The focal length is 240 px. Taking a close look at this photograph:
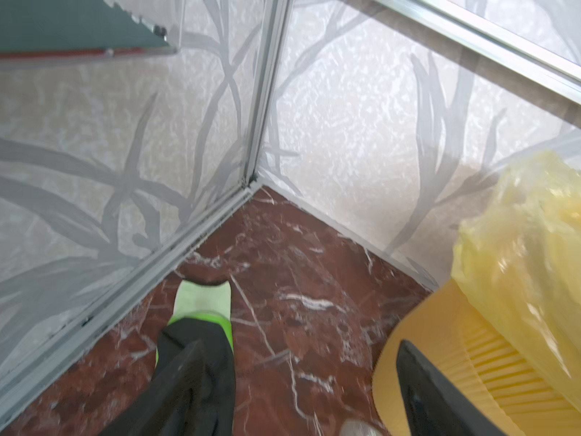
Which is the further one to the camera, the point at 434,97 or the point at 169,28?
the point at 434,97

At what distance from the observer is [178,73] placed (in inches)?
12.87

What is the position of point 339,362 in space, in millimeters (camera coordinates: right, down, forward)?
(78, 212, 383)

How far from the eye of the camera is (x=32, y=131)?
225 mm

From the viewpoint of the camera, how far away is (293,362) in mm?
366

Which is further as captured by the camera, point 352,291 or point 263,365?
point 352,291

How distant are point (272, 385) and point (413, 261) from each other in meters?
0.406

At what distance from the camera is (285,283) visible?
1.460 feet

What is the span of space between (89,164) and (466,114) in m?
0.519

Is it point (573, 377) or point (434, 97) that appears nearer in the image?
point (573, 377)

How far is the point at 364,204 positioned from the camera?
0.548 m

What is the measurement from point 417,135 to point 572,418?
376mm

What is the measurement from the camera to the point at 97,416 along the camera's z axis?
279mm

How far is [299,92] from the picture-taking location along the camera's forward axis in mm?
482

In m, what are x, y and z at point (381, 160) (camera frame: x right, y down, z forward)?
(0.182, -0.107, 0.477)

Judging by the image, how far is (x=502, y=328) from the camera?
0.594ft

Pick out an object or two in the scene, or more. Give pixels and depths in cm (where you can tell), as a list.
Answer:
- bin (480,359): 20.8 cm
- black glove (197,340)

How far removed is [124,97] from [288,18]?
0.308 m
